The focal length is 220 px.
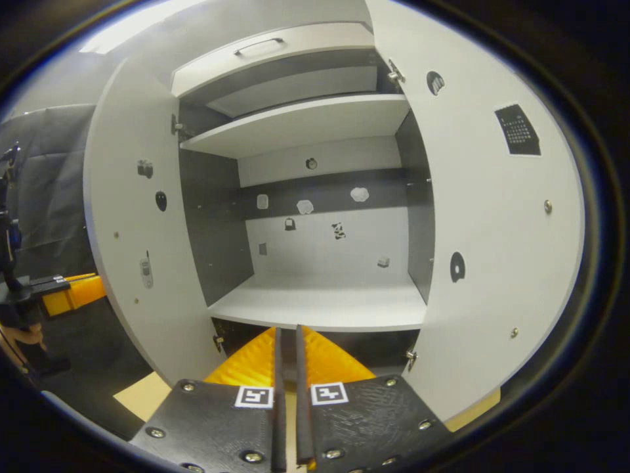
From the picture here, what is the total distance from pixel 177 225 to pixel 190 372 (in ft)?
1.306

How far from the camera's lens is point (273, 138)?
1.612 ft

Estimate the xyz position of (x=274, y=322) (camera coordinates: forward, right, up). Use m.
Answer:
(0.399, -0.079, -0.203)

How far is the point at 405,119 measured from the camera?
37.3 centimetres

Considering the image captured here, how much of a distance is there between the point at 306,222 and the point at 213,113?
19.85 inches

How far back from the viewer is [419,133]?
0.315m

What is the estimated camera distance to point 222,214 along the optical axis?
0.567 metres

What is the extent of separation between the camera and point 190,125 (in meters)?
0.420

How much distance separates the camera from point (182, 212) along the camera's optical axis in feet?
1.350

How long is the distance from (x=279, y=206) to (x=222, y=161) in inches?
9.61

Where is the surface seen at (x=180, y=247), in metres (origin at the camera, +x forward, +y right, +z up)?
(0.393, -0.295, -0.028)

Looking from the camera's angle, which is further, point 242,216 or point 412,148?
point 242,216

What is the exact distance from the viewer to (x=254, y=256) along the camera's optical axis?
685 mm

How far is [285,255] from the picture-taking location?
2.170 ft

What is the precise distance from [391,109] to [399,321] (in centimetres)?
47.0

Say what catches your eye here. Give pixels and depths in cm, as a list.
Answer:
- shoe cabinet [321, 309]: 43.6 cm

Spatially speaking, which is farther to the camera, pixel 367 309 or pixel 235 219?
pixel 235 219
